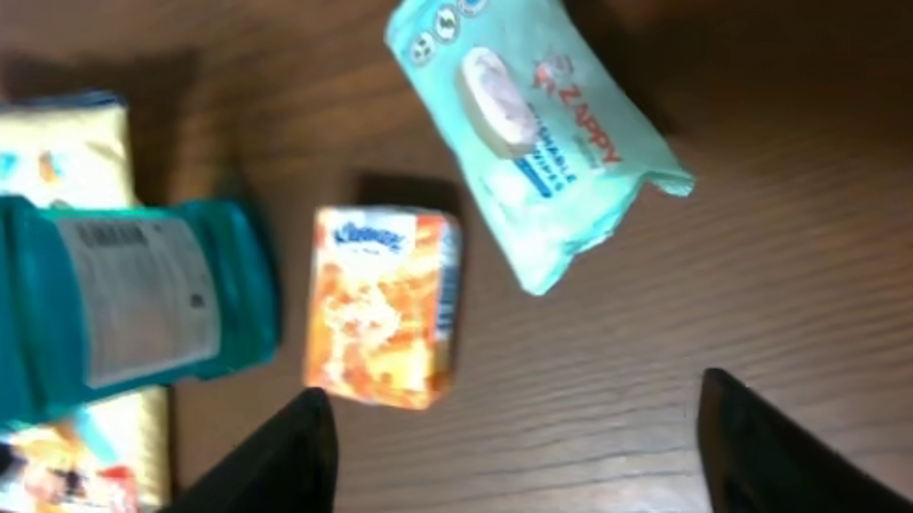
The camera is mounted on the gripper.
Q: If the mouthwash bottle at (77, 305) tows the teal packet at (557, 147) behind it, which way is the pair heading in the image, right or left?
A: left
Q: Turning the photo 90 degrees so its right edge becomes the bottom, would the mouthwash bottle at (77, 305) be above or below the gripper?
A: above
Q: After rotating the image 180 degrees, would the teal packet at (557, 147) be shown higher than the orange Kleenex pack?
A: no
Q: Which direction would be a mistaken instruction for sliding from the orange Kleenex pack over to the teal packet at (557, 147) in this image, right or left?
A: left
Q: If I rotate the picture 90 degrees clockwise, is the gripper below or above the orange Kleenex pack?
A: below
